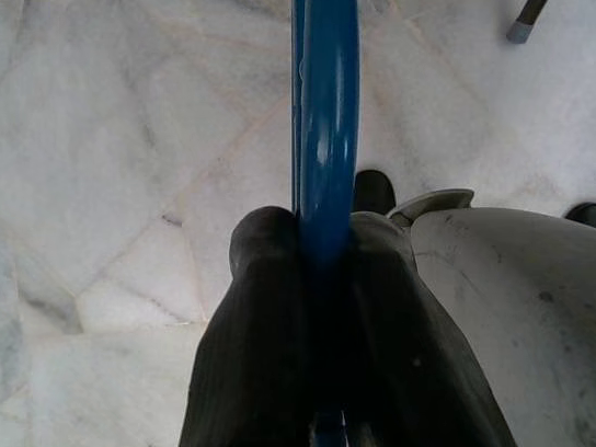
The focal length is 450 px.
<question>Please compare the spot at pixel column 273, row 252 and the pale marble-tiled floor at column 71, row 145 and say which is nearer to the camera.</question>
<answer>Closer: the spot at pixel column 273, row 252</answer>
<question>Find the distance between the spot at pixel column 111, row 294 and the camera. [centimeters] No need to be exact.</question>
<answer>The spot at pixel column 111, row 294 sits about 66 cm away.</answer>
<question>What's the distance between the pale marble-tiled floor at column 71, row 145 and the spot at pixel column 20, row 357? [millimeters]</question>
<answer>Roughly 347 mm.</answer>
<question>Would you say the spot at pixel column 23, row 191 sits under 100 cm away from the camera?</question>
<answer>yep</answer>
